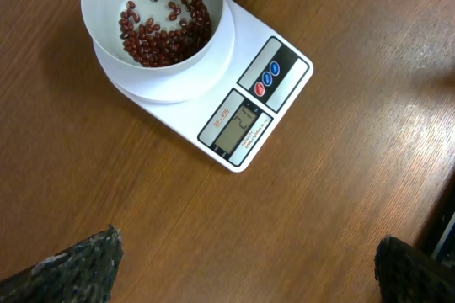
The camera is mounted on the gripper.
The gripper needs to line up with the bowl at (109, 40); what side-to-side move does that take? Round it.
left 0.13 m
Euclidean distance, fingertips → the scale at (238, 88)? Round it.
0.23 m
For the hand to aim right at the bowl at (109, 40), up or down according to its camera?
up
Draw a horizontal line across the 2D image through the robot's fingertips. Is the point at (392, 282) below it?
yes
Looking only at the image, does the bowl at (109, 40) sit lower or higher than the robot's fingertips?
higher
